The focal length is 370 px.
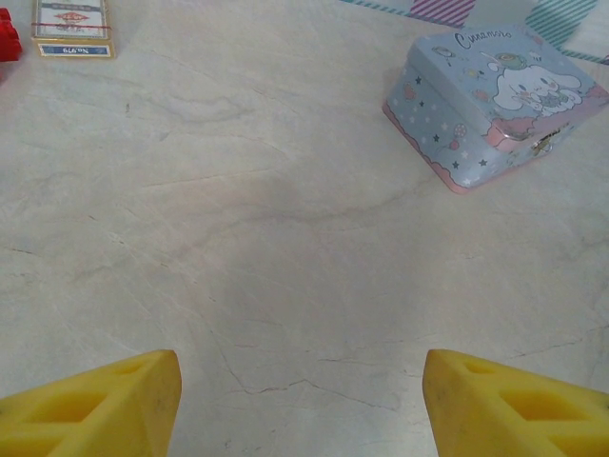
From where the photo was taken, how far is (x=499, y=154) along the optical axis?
0.298 meters

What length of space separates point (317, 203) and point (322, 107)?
0.117 metres

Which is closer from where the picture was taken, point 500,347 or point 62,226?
point 62,226

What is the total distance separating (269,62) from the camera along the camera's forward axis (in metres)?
0.381

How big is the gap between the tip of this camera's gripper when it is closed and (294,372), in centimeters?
14.4

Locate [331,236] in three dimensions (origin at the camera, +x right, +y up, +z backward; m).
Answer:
(0.025, -0.005, -0.285)

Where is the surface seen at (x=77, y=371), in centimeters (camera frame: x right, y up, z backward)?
(-12.0, -7.7, -20.0)

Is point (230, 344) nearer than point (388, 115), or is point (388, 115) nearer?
point (230, 344)

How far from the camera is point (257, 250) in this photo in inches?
10.41

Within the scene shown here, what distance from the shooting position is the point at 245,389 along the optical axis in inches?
8.49

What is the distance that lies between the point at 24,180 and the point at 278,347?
0.672ft

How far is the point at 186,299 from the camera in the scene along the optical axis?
23.5 centimetres

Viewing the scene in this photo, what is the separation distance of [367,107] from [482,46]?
0.382ft

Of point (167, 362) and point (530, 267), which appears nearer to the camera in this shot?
point (167, 362)

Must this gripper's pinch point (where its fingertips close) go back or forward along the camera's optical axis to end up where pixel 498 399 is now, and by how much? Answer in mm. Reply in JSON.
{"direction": "back", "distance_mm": 27}

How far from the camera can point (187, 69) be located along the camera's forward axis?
0.347 metres

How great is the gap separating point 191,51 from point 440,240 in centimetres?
29.1

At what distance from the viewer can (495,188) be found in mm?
359

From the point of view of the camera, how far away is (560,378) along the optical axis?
0.267 m

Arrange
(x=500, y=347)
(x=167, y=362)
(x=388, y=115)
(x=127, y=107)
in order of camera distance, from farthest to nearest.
(x=388, y=115), (x=127, y=107), (x=500, y=347), (x=167, y=362)

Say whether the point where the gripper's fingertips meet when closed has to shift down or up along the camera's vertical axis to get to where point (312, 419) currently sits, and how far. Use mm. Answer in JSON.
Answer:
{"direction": "down", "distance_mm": 75}

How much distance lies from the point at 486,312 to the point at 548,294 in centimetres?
6.8

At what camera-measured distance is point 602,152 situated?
438mm

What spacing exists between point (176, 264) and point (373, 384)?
0.486ft

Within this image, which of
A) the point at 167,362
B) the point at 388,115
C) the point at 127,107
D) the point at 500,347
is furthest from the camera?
the point at 388,115

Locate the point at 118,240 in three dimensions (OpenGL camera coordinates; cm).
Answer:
(-11.9, -0.7, -24.4)

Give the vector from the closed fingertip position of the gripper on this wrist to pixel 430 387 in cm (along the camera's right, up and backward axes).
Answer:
(3.1, -0.3, 0.3)
